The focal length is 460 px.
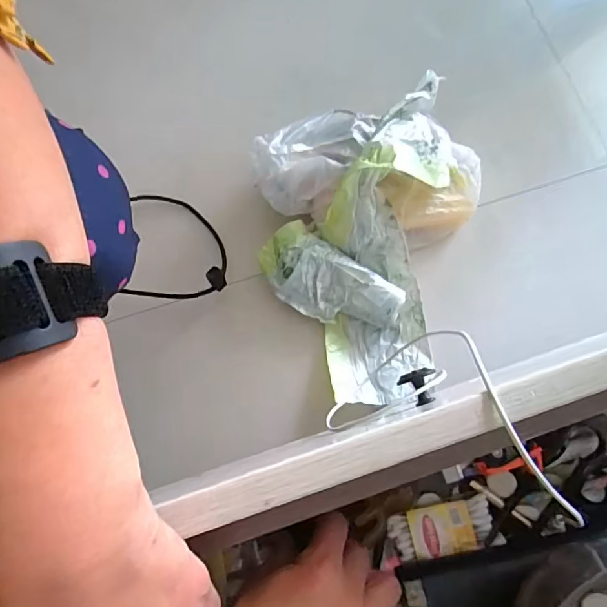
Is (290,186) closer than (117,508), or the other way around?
(117,508)

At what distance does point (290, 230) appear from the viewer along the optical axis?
1.603 feet

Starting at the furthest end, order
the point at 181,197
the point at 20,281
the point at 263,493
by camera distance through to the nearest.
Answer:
1. the point at 181,197
2. the point at 263,493
3. the point at 20,281

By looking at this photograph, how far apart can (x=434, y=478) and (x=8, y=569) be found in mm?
294

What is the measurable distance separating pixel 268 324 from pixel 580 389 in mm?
330

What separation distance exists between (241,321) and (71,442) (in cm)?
36.3

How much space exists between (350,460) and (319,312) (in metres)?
0.276

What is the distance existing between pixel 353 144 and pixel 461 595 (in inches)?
16.30

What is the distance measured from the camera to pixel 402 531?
345 millimetres

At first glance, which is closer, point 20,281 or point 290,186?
point 20,281

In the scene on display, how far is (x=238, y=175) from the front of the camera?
20.53 inches

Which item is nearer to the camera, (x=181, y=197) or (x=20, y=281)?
(x=20, y=281)

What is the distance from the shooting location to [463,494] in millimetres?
348

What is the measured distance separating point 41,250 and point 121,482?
0.279ft

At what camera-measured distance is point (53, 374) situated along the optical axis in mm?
153

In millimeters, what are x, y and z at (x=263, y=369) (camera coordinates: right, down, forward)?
(-43, 69, 489)

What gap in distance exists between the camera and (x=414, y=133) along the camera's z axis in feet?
1.553

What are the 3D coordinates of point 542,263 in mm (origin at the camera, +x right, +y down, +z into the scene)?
(278, -46, 536)

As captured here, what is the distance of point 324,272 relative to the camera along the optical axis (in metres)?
0.484

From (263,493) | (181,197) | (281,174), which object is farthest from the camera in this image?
(181,197)

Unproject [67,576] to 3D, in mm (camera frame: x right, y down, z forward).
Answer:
(-77, 89, 150)

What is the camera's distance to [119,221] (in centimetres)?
24.7

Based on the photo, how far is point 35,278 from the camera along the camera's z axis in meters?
0.150
